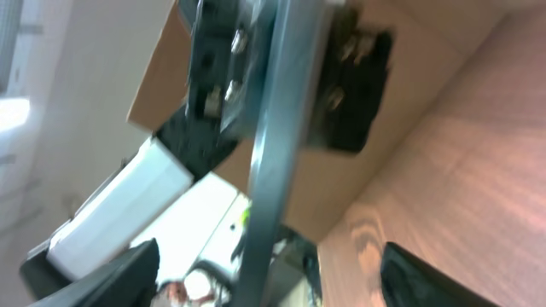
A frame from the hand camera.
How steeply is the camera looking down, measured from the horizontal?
4°
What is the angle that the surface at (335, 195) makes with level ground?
88°
